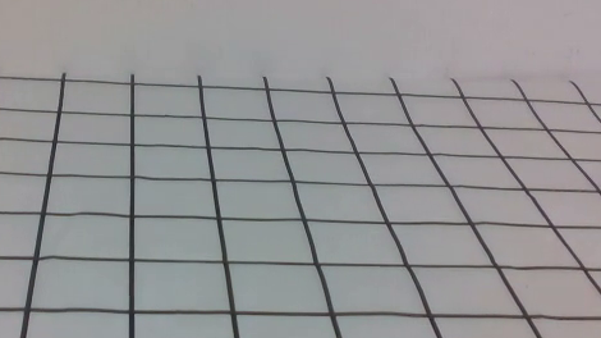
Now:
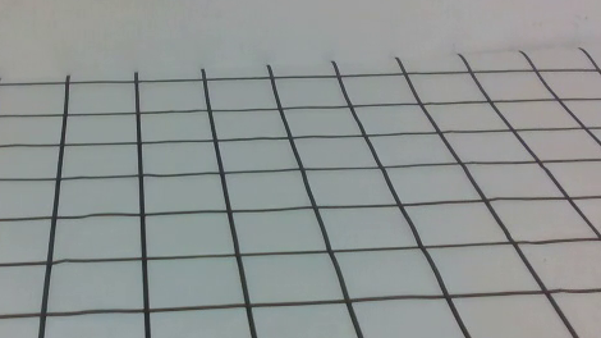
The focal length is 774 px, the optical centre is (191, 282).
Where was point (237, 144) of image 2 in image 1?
[229, 152]
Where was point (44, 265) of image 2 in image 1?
[30, 260]
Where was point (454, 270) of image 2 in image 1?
[438, 290]
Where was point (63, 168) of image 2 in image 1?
[54, 165]
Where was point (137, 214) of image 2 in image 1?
[127, 215]
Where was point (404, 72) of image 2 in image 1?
[398, 93]
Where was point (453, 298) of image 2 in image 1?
[436, 318]
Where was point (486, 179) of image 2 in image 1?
[473, 203]
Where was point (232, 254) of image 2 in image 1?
[219, 260]
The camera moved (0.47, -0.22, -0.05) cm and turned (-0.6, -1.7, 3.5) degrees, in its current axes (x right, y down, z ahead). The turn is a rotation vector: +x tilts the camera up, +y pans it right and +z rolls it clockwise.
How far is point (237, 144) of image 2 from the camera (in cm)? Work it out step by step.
Match in image 1: (229, 152)
Lens distortion: small
Corrected for the turn = (229, 152) rotated by (0.6, 1.7, -3.5) degrees = (244, 141)
Parallax in x = 244 - 237 = 7 px, too small to triangulate
Estimated depth ~ 52.9 cm
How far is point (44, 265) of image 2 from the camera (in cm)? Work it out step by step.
Match in image 1: (30, 260)
Lens distortion: small
Corrected for the turn = (30, 260) rotated by (0.6, 1.7, -3.5) degrees = (52, 261)
Parallax in x = 52 - 44 = 8 px, too small to triangulate
Estimated depth ~ 42.4 cm
